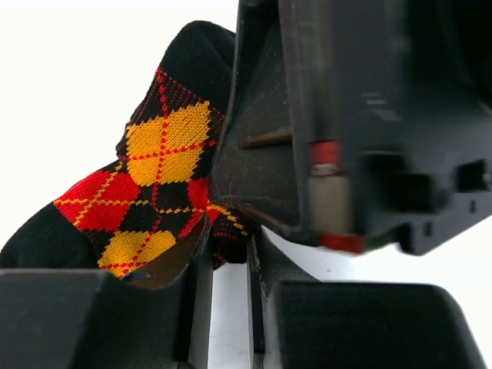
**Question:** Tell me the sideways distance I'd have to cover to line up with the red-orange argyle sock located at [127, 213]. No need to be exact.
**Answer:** Left by 0.05 m

